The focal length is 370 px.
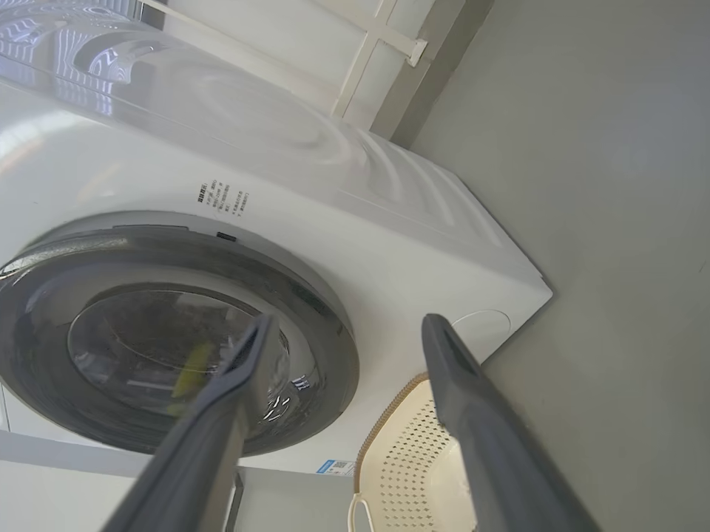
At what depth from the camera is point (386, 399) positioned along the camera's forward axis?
587 millimetres

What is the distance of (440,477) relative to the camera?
59.5cm

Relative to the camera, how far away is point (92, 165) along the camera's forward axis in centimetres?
30.2

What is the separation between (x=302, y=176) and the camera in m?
0.376

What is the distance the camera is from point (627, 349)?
0.409 m

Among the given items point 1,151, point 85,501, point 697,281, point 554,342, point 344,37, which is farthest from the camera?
point 85,501

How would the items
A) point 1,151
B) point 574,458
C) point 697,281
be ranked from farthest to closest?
point 574,458
point 697,281
point 1,151

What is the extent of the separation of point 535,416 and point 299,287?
36.2 centimetres

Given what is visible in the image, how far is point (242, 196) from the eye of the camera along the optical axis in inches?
13.34

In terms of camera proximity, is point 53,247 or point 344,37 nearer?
point 53,247

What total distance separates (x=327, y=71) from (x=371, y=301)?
79.2 cm

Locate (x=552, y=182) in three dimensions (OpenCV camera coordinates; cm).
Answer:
(30.4, -12.8, 57.1)

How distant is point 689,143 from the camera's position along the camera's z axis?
408 mm

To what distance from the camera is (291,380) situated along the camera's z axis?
19.41 inches

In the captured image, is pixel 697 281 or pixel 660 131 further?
pixel 660 131

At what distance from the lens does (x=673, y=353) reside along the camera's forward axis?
0.369m

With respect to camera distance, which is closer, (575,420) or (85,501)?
(575,420)

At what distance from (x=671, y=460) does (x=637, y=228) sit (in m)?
0.250

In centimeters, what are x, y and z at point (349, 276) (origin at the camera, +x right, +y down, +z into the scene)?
(-0.6, 1.3, 41.6)

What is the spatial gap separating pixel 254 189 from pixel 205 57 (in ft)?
1.053

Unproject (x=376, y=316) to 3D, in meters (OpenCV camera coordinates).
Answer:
(0.027, 0.065, 0.463)

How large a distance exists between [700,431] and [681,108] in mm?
355

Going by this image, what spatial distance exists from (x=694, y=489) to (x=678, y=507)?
0.075ft
